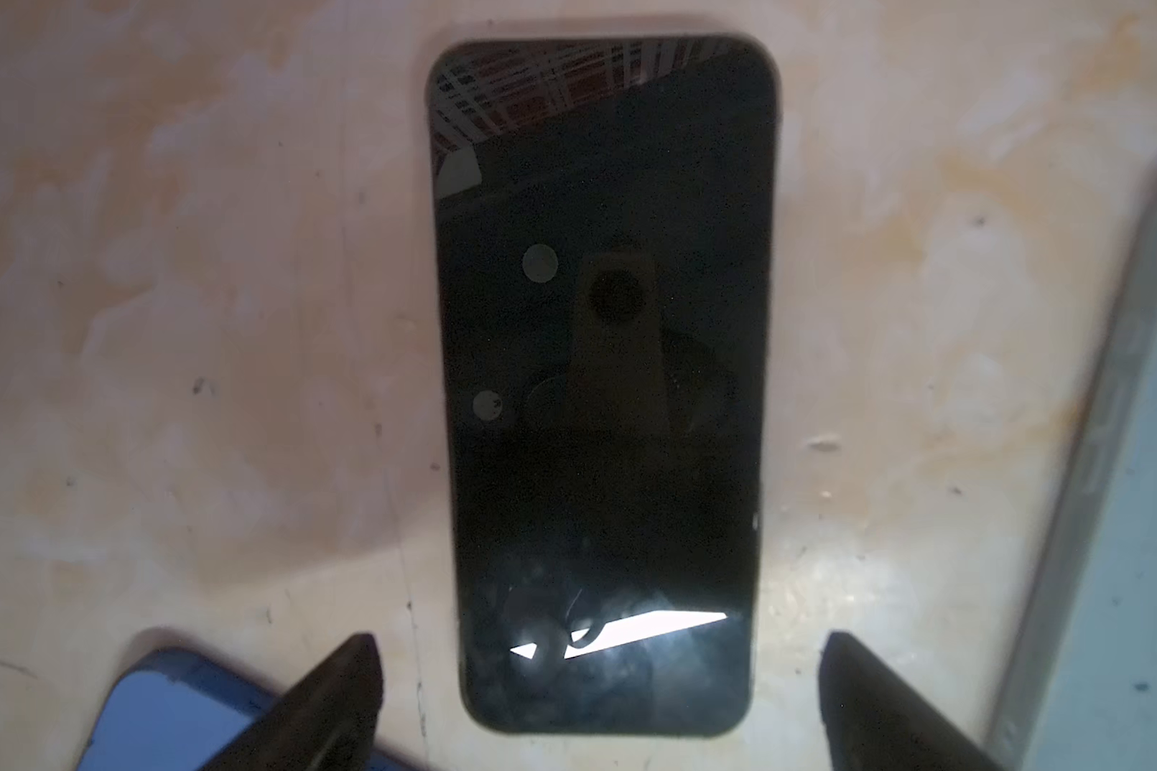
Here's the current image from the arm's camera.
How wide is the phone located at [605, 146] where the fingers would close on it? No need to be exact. 7 centimeters
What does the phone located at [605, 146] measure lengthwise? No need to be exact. 15 centimeters
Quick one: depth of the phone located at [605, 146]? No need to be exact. 10 centimeters
